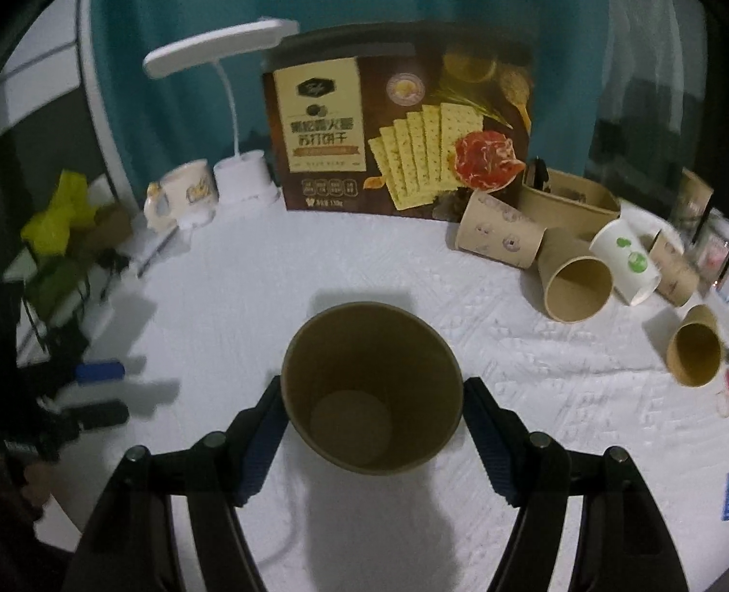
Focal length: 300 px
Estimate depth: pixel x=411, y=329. About 0.124m
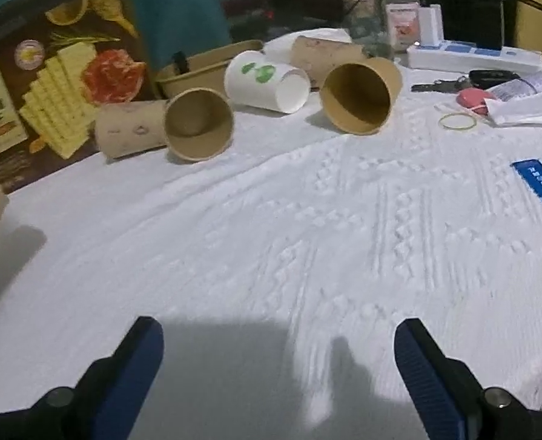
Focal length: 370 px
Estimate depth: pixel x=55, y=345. About 0.216m
